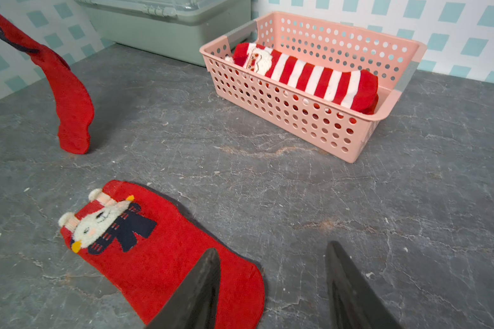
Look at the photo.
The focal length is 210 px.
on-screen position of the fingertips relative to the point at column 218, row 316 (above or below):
above
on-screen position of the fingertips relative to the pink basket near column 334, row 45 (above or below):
below
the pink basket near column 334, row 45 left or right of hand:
right
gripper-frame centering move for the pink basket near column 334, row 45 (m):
right: 0.12, up: 0.06
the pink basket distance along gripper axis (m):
0.39
